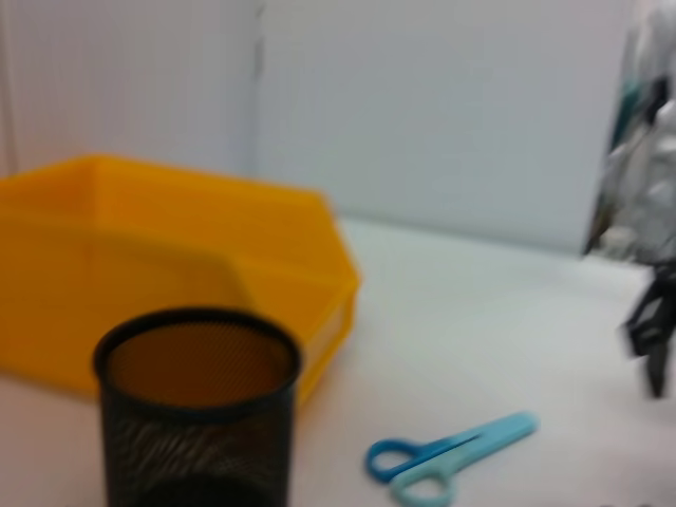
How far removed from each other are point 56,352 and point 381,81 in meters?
0.48

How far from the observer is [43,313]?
1.255ft

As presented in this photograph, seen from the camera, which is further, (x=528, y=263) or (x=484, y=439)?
(x=528, y=263)

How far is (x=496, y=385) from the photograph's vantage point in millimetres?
452

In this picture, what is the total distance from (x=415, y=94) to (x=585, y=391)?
397mm

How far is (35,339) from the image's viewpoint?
1.295ft

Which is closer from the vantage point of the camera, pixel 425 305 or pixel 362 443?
pixel 362 443

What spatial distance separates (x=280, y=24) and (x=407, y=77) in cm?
15.6

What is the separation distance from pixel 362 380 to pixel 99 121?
0.28 m

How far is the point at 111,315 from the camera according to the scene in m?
0.37

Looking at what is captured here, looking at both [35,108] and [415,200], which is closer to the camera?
[35,108]

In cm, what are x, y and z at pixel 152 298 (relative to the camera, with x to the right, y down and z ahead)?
(-9.7, 2.3, 35.0)

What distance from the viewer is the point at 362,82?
736 millimetres

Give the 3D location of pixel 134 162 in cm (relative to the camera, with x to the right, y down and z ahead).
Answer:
(-14.4, -6.9, 47.6)

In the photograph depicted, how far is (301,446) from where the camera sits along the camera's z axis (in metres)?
0.37

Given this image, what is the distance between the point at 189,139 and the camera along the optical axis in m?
0.64

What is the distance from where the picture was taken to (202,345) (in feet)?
0.99

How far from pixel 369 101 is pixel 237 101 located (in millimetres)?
151

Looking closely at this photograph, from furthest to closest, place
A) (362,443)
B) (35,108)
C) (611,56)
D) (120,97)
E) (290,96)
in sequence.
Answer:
(290,96) → (611,56) → (120,97) → (35,108) → (362,443)

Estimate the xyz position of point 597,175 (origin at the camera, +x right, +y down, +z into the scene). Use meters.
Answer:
(0.291, -0.088, 0.709)

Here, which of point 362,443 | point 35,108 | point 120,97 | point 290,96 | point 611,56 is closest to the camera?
point 362,443

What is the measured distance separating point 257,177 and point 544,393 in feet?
1.59

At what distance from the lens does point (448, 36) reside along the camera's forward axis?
0.70 meters
